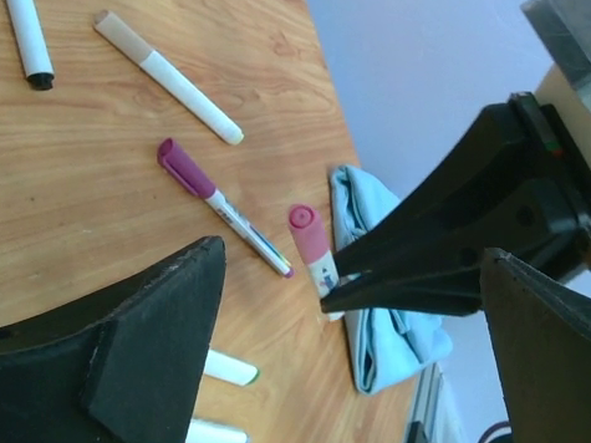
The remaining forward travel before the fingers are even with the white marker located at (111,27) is 14.2cm.
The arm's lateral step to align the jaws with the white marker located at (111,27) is 12.7cm to the left.
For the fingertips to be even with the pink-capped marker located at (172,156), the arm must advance 10.3cm.
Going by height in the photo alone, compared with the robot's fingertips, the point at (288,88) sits higher.
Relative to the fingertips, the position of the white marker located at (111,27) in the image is higher.
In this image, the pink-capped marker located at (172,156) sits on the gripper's left.
